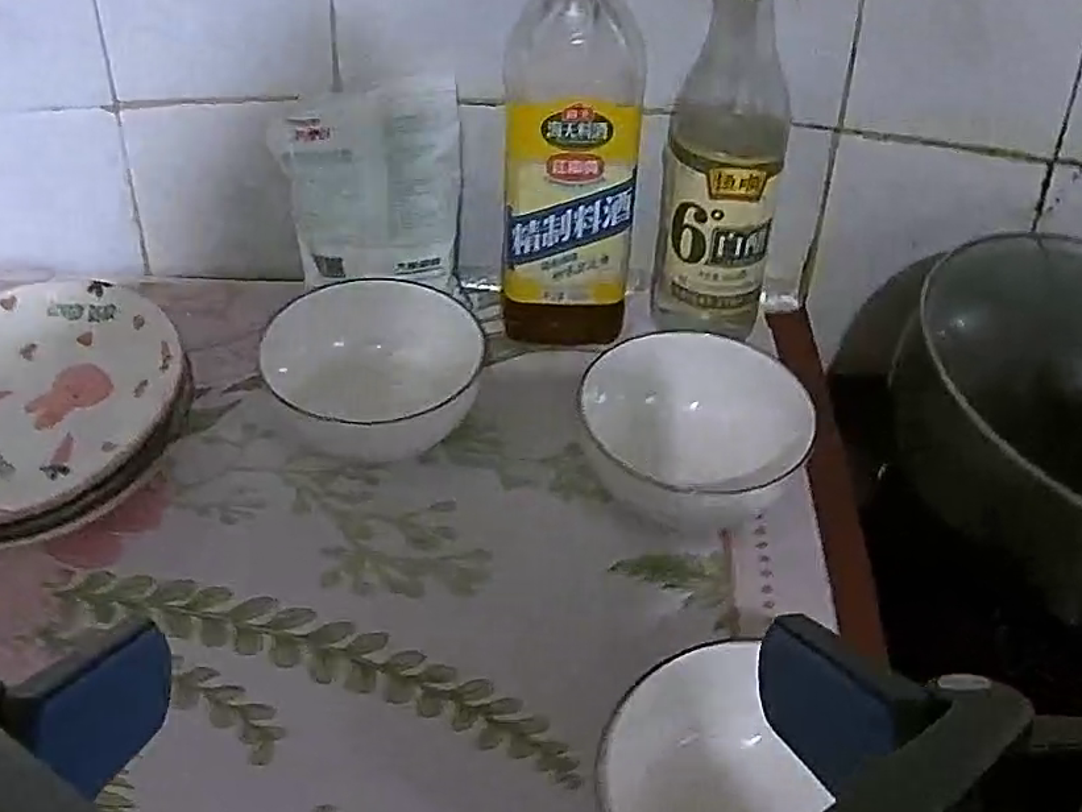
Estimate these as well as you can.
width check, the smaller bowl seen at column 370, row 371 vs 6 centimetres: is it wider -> Yes
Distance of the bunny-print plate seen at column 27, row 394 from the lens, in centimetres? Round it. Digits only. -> 53
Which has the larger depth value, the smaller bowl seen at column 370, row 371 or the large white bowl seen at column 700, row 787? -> smaller bowl
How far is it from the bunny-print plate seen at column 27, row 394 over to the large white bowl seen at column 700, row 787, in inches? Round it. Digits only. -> 16
